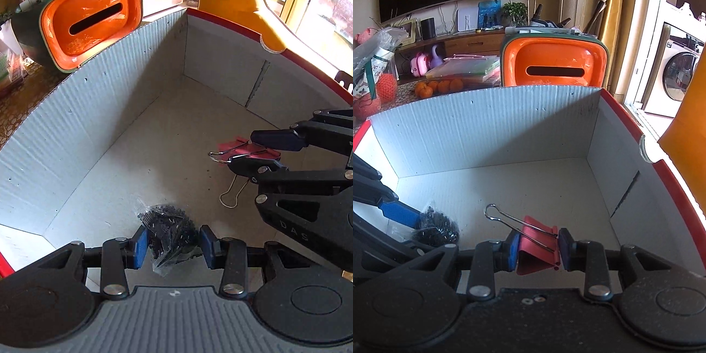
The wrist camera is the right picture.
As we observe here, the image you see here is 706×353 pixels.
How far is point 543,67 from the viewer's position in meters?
0.31

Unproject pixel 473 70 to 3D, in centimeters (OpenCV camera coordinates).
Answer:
(-13.8, -25.6, 42.7)

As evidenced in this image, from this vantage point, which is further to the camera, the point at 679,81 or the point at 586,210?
the point at 679,81

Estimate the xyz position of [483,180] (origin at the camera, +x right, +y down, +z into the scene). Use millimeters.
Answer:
(-57, 4, 249)

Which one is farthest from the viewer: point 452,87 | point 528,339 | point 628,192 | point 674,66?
point 674,66

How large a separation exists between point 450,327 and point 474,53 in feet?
5.65

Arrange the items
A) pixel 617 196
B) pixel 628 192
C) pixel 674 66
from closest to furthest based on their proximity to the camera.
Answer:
1. pixel 628 192
2. pixel 617 196
3. pixel 674 66

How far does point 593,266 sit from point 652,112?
1.82m

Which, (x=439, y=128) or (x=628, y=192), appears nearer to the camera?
(x=628, y=192)

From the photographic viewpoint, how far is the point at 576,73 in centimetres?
31.8

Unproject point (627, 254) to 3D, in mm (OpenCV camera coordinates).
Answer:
(42, 34, 77)

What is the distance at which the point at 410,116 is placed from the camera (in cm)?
19.0

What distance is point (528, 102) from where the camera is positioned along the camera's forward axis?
0.21 meters

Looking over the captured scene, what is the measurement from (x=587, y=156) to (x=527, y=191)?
0.10 meters

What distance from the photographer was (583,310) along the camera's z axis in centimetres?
4.6

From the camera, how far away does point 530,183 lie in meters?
0.24

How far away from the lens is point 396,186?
24.0cm

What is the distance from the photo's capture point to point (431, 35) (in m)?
1.36

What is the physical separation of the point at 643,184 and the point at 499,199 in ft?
0.50

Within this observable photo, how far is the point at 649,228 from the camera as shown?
0.14m

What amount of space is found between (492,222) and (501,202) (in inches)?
1.06

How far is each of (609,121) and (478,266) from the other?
18.3cm

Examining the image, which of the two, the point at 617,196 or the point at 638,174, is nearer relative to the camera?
the point at 638,174
